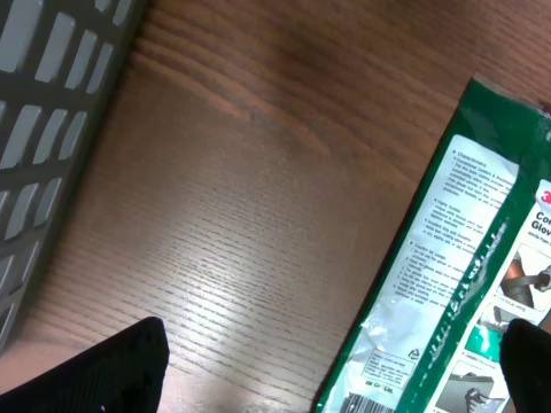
<question>Moving the green glove pack horizontally to reach the gray basket at <44, 46>: right or left?
A. left
B. right</question>
<answer>A.</answer>
<question>As seen in the frame, should the green glove pack be carried up or down to reach the gray basket at <44, 46>?
A. up
B. down</question>
<answer>A.</answer>
<question>When the green glove pack is the comparison point, does the gray basket at <44, 46> sit farther from the camera or closer to it?
A. farther
B. closer</question>
<answer>B.</answer>
